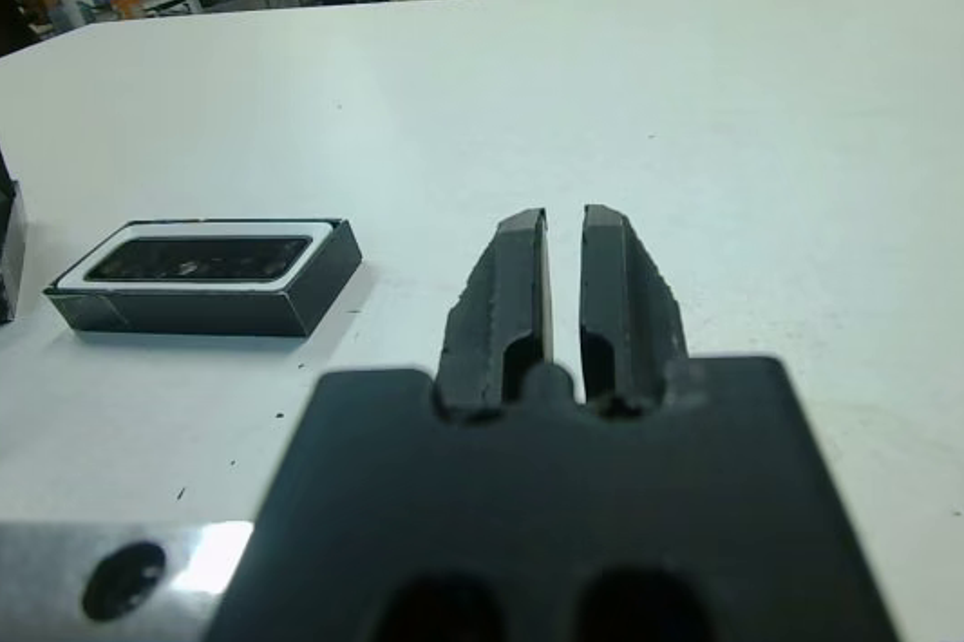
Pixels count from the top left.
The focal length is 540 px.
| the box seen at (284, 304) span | 4.6 in |
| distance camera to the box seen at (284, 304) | 7.9 in |
